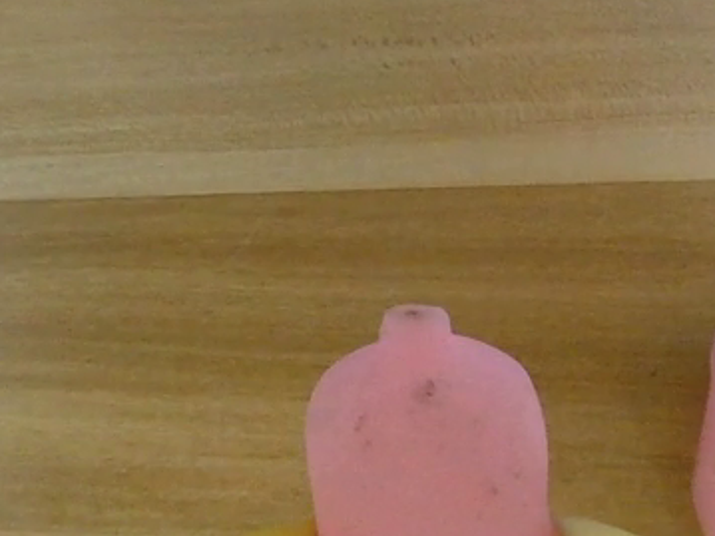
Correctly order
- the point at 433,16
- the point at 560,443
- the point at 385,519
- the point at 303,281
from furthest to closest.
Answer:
the point at 433,16
the point at 303,281
the point at 560,443
the point at 385,519

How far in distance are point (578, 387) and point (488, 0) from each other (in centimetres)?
8.2

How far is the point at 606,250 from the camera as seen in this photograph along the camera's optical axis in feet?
0.417

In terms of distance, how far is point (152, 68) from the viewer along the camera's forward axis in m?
0.165

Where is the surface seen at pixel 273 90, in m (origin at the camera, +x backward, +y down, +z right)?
(-0.156, -0.035, -0.016)

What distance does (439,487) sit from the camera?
3.13 inches

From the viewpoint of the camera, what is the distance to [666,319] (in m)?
0.120

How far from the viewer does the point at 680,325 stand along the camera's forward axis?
11.9 cm

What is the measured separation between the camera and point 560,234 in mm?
130

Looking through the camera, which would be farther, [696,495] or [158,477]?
[158,477]

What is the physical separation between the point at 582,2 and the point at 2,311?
123 millimetres

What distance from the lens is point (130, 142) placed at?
0.157m

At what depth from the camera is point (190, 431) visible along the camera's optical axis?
0.424 feet

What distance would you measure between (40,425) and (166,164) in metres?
0.052

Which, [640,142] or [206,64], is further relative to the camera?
[206,64]

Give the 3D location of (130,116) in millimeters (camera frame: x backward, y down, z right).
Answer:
(-160, -30, -45)

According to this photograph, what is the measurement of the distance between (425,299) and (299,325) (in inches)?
0.85

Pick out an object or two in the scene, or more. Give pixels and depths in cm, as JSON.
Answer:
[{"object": "shelf", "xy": [196, 102], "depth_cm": 15.9}, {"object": "pink pig", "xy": [427, 481], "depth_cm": 8.0}]
